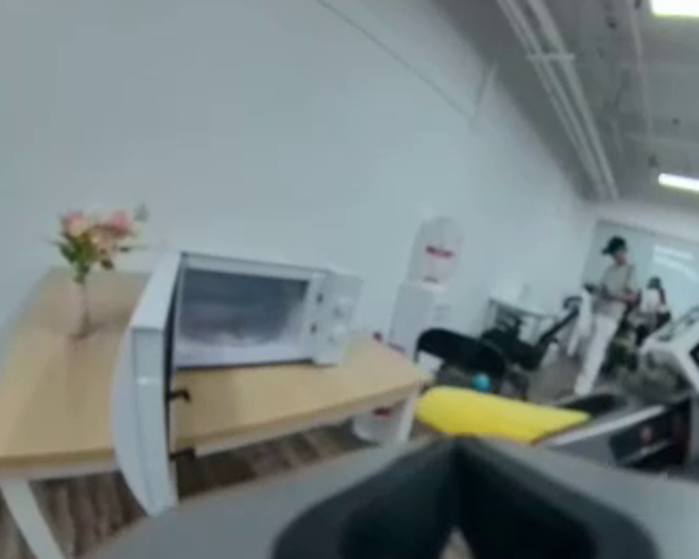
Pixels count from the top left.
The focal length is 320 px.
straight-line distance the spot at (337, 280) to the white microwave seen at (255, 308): 0.35 m.
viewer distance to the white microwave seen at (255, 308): 1.00 m.
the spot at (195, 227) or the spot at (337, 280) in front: The spot at (337, 280).
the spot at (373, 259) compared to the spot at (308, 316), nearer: The spot at (308, 316).
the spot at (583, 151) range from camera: 2.87 m.
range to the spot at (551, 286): 4.13 m.
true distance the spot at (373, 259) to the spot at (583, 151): 2.96 m.
